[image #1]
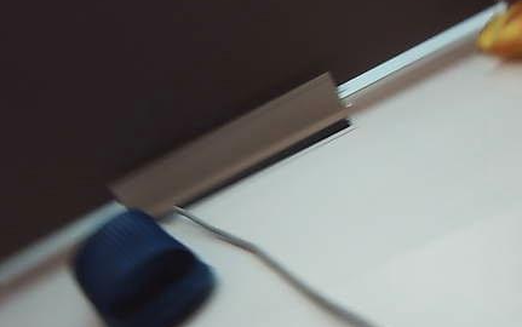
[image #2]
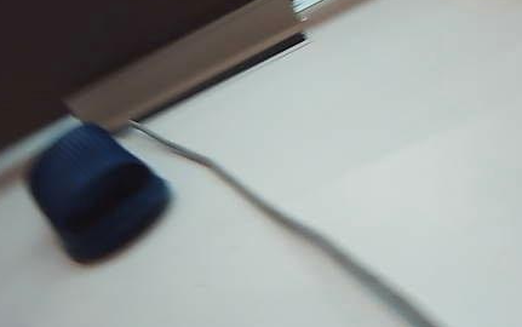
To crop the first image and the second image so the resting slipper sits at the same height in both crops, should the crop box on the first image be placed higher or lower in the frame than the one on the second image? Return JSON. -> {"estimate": "lower"}
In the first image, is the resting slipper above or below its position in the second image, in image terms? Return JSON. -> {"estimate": "below"}
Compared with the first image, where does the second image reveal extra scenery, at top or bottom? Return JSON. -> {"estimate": "bottom"}
